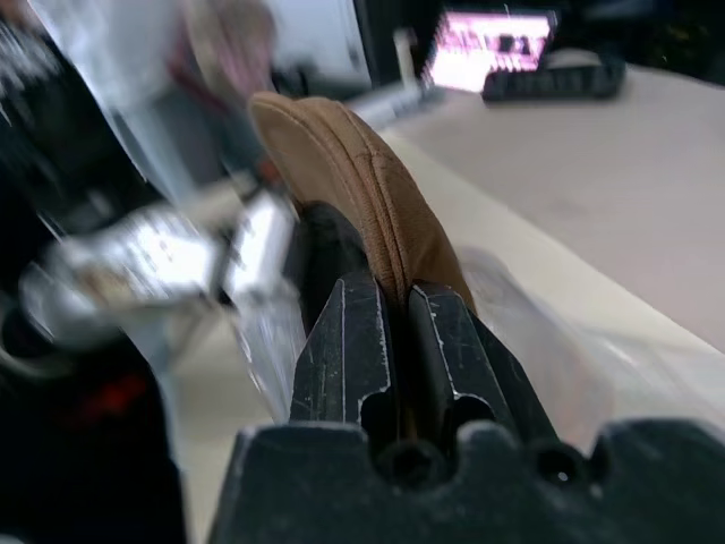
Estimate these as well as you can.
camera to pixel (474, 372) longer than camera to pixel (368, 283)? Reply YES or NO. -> NO
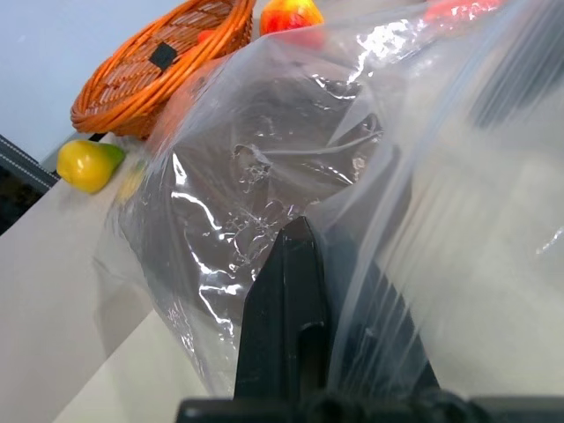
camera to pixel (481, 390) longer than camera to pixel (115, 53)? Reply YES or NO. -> NO
